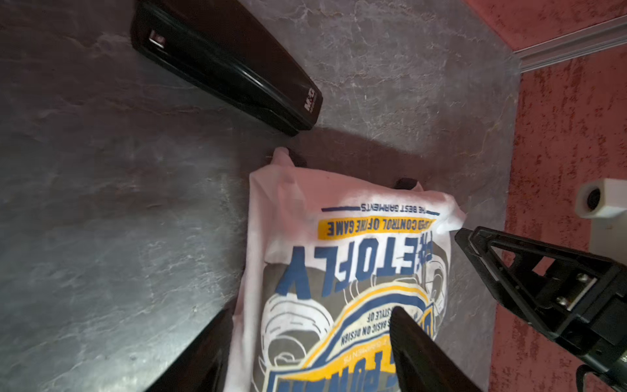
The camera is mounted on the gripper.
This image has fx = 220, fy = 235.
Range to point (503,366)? Its depth is about 51.3 centimetres.
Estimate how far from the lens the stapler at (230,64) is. Its depth is about 10.6 centimetres.
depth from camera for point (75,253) Close to 11.1 centimetres.
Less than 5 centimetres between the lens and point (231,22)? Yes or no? no
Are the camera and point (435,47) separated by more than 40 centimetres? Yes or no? no
